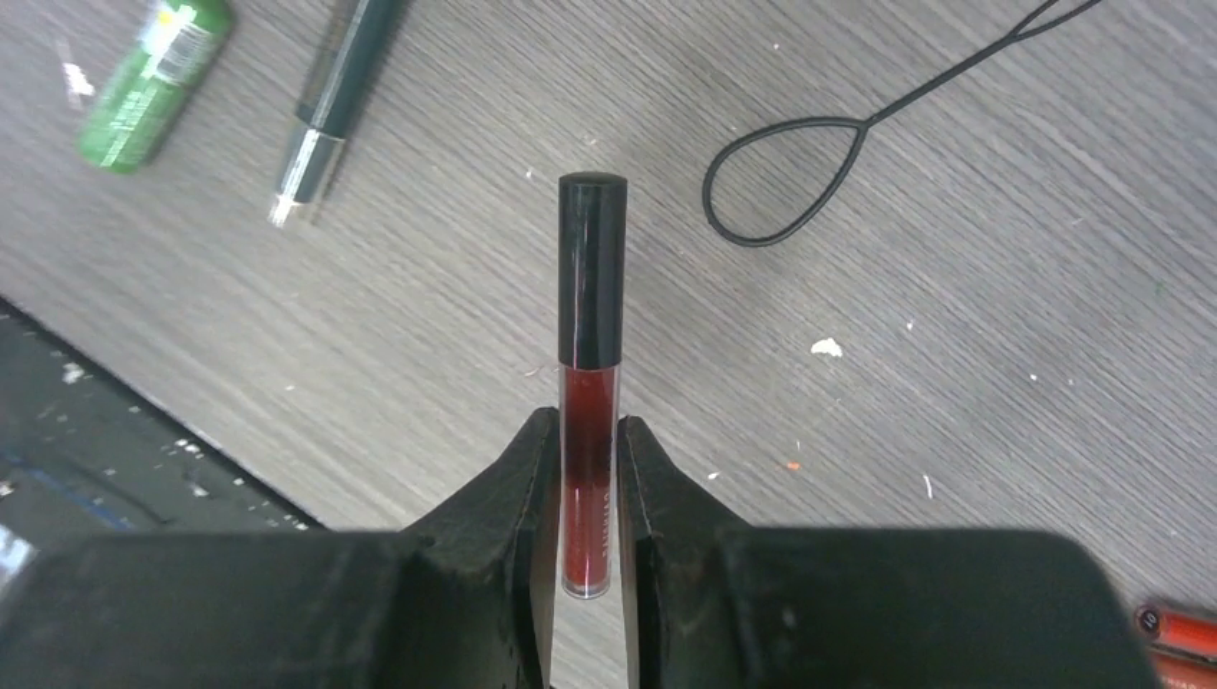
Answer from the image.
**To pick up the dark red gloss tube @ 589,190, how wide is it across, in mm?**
12 mm.

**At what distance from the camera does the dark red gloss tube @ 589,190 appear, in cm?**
12 cm.

